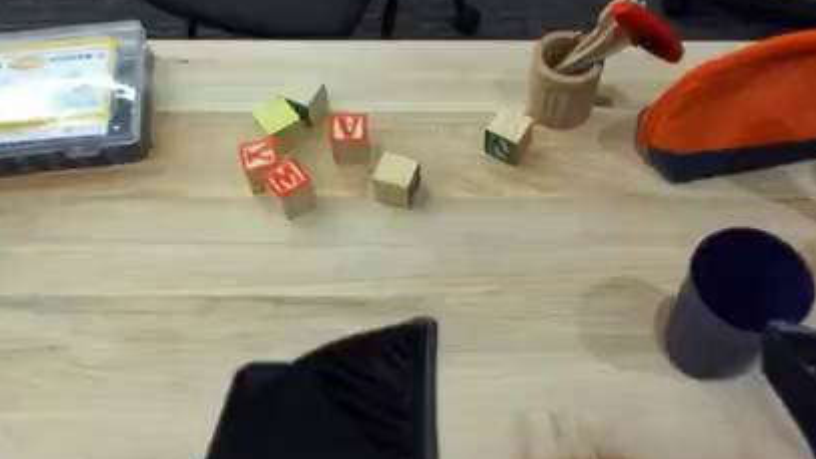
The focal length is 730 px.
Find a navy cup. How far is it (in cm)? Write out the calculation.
Position in the image: (736, 299)
Edge pixels: (670, 361), (786, 245)
Apparent size = √((786 − 670)² + (361 − 245)²) = 164 px
Actual size ≈ 11.3 cm
Distance = focal length × actual size ÷ apparent size = 730 × 11.3 ÷ 164 = 50.3 cm
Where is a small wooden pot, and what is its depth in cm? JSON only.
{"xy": [566, 85], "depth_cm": 59.2}
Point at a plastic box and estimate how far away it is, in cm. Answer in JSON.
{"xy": [27, 93], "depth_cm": 61.0}
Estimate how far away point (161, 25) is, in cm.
188.9
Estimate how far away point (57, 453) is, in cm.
50.3
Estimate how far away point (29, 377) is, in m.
0.529
